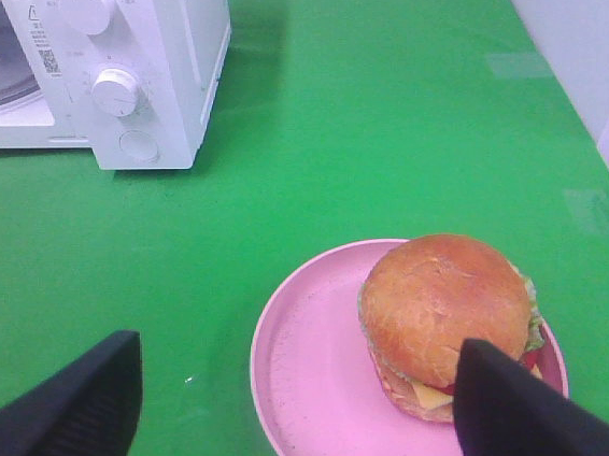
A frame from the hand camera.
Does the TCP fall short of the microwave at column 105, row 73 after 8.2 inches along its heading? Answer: Yes
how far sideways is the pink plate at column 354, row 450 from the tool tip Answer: Right 1.4 inches
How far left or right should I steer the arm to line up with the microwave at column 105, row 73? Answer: Left 6.2 inches
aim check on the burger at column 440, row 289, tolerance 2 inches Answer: No
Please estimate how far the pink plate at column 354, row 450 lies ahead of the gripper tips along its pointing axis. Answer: Roughly 6.7 inches
